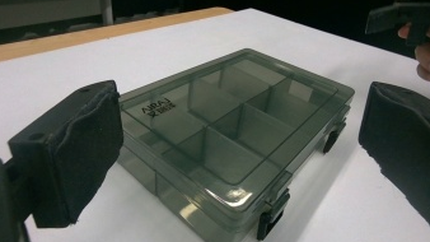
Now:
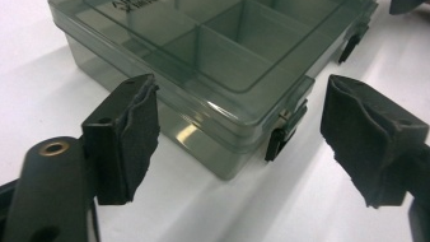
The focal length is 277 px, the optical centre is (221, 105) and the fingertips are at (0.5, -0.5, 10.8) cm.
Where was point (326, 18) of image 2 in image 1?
[307, 119]
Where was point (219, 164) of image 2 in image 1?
out of view
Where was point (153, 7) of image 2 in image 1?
[172, 112]
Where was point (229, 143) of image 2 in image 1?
[225, 224]
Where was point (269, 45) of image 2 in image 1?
[259, 143]
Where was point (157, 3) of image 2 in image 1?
[174, 109]
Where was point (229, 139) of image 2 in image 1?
[224, 220]
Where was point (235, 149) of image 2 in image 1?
[230, 229]
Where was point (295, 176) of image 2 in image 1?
out of view
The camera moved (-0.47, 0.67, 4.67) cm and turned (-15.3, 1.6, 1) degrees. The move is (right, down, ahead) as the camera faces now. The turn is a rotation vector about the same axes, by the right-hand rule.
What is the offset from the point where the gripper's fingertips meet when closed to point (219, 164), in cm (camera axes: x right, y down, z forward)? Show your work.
Same point in image 1: out of view, so can't triangulate
Estimated depth ~ 13.5 cm
Right of the camera = (x - centre x) * depth / focal length = (219 - 221) * 13.5 / 277 = -0.1 cm
Down from the camera = (y - centre y) * depth / focal length = (164 - 105) * 13.5 / 277 = 2.9 cm
From the fingertips = (right, down, depth) - fingertips = (-0.1, 2.9, 13.5) - (0.5, -0.5, 10.8) = (-0.6, 3.4, 2.7) cm
Would closing now pinch that exact spot? no
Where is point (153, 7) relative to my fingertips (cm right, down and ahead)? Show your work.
Same point in image 1: (172, 112)
Lens distortion: small
With the camera's turn undone = (172, 112) rotated by (15.3, -1.6, -1) degrees = (162, 37)
Shift in y = 37 - 7 = 30 px
Pixels from centre = 37 - 105 = -68 px
Depth = (focal length * move down - pixels from centre * move ahead) / shift = (277 * 0.67 - (-68) * 4.67) / 30 = (185.59 - (-317.56)) / 30 = 503.15 / 30 = 16.8 cm
Right of the camera = (x - centre x) * depth / focal length = (153 - 221) * 16.8 / 277 = -4.1 cm
Down from the camera = (y - centre y) * depth / focal length = (7 - 105) * 16.8 / 277 = -5.9 cm
From the fingertips = (right, down, depth) - fingertips = (-4.1, -5.9, 16.8) - (0.5, -0.5, 10.8) = (-4.6, -5.4, 6.0) cm
Would closing now pinch that exact spot? no
